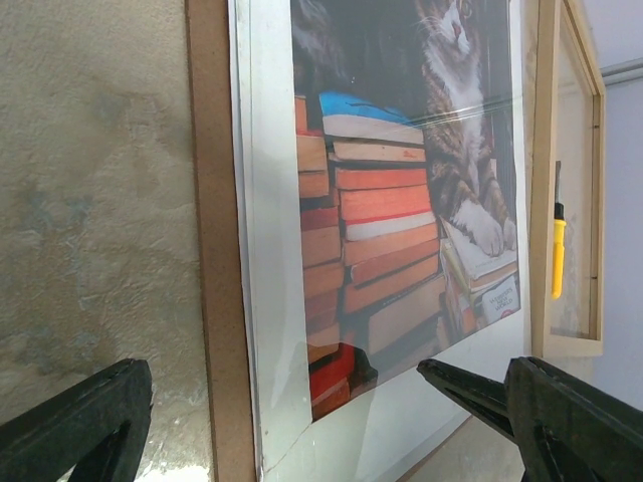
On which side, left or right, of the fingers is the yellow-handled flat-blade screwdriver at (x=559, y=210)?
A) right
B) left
A
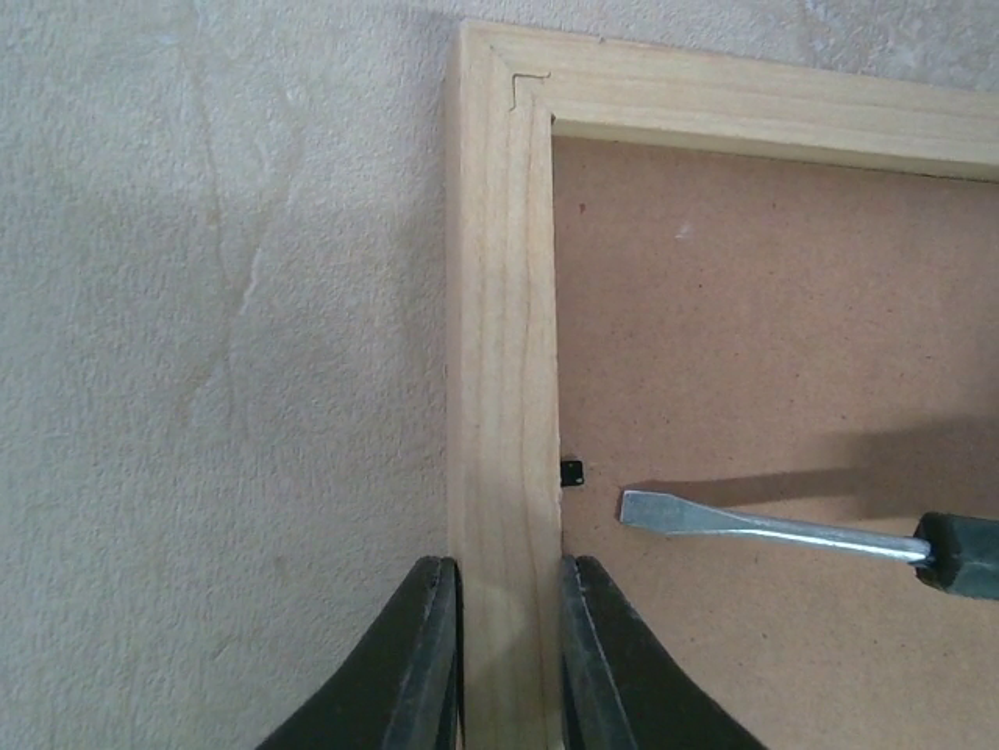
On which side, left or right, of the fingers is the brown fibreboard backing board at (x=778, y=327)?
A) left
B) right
B
